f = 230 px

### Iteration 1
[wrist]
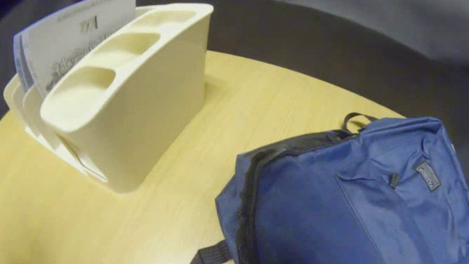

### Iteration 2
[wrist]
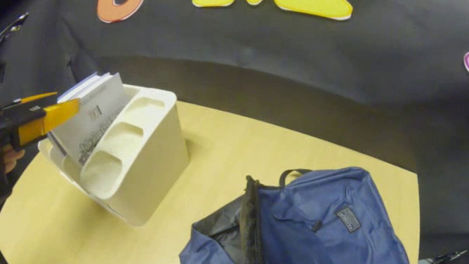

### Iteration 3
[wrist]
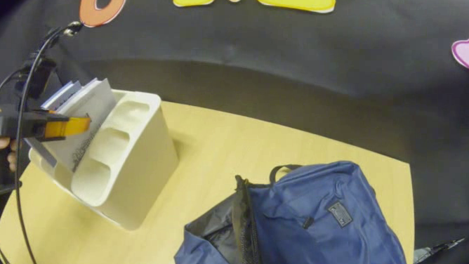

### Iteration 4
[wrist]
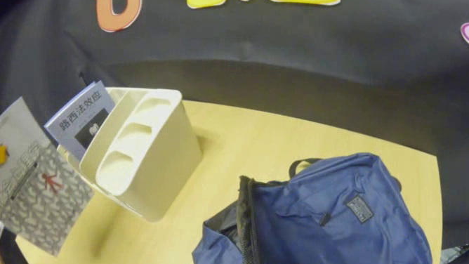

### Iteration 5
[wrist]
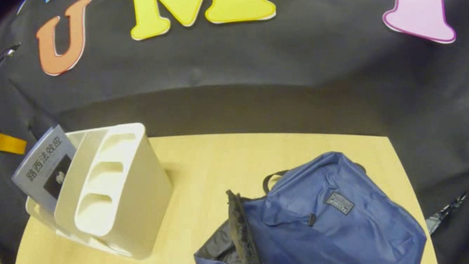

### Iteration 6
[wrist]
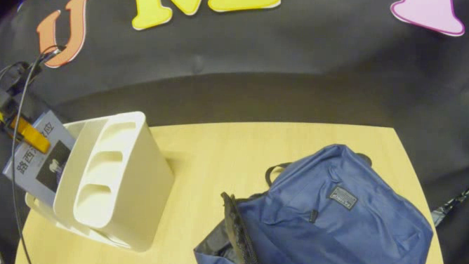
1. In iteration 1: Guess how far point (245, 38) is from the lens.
about 20.4 in
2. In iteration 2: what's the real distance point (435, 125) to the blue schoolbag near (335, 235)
about 14.0 in
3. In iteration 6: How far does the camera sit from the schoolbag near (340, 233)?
about 11.8 in
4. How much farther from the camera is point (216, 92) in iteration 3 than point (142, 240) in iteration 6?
10.5 in
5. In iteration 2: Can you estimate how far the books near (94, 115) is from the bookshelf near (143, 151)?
about 5.3 in
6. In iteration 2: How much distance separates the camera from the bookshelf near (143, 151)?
about 14.5 in
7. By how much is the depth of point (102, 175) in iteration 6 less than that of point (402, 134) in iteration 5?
6.0 in
